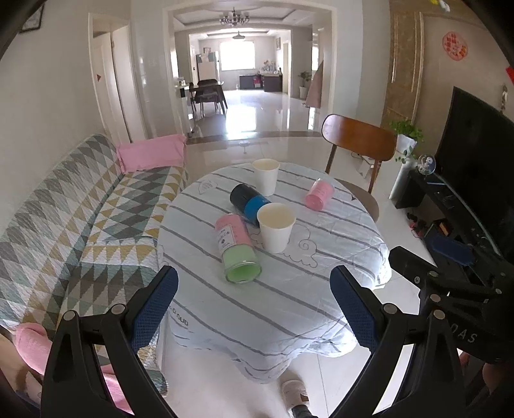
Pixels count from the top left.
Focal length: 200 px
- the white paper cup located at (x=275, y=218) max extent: 9.9 cm
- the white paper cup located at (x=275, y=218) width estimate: 6.3 cm
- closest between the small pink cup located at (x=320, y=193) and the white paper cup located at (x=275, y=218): the white paper cup
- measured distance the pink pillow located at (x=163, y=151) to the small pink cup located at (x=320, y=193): 131.2 cm
